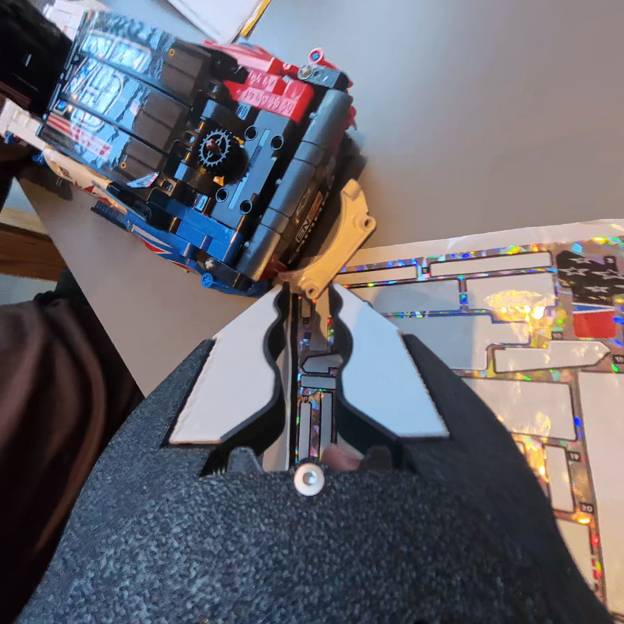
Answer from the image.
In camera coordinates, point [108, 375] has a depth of 32.2 cm.
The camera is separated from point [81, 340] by 32.9 cm.
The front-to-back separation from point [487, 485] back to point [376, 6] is 10.5 cm.
